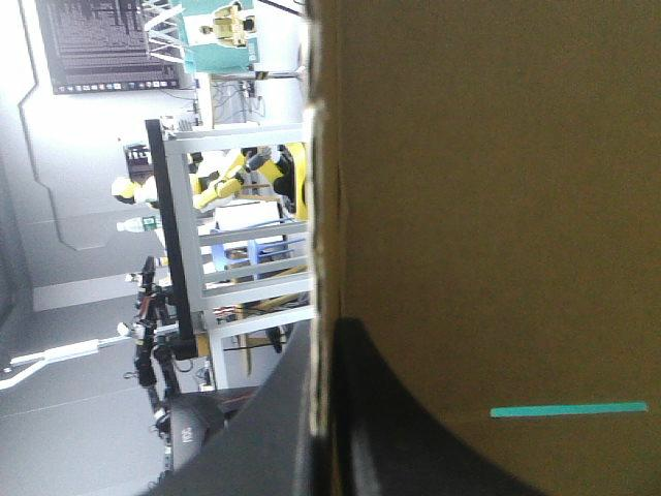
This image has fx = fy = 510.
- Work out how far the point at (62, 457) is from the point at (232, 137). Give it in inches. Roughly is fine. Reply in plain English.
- The segment joining the point at (62, 457) and the point at (232, 137) has a length of 106 inches.
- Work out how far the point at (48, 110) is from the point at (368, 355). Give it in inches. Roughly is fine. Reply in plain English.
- The segment joining the point at (48, 110) and the point at (368, 355) has a length of 209 inches.
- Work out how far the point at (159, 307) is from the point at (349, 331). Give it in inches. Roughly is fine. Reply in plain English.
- The segment joining the point at (159, 307) and the point at (349, 331) has a length of 89 inches.
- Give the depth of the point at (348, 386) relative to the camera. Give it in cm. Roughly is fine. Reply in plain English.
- The z-distance from the camera to the point at (348, 386) is 9 centimeters.
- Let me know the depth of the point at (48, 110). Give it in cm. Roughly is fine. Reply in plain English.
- The point at (48, 110) is at a depth of 466 centimeters.
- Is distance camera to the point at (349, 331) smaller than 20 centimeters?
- yes
